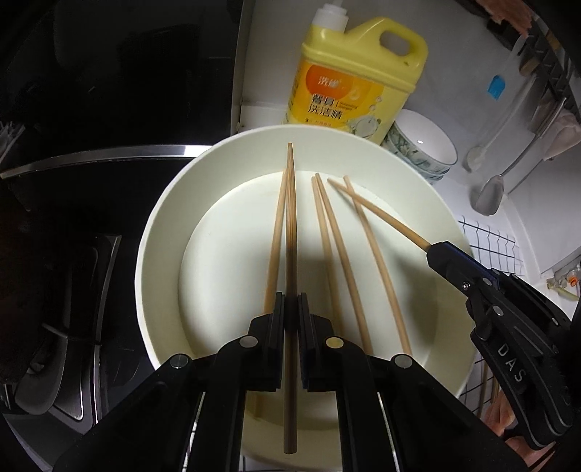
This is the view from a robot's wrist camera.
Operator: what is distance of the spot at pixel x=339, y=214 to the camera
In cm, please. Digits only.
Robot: 23.2
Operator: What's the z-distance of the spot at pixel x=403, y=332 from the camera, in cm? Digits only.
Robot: 18.2
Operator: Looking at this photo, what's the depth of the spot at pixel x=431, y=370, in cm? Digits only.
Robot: 15.5
